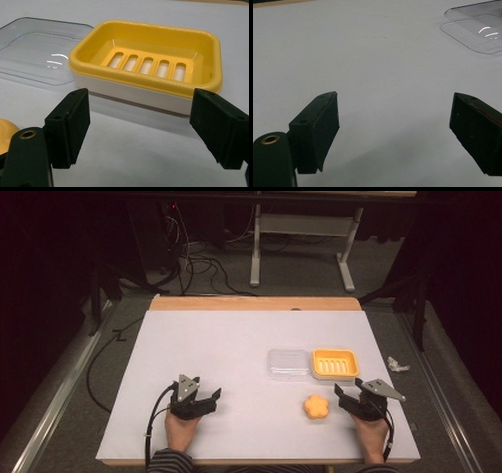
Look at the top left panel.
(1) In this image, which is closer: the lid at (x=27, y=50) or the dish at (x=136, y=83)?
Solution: dish
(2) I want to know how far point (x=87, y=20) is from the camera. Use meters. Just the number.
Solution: 0.283
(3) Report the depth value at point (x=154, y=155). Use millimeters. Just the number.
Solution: 123
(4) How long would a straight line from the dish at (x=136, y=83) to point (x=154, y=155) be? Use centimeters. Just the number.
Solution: 5.4
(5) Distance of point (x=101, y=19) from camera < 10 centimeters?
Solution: no
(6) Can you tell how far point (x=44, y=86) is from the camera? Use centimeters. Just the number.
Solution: 17.6
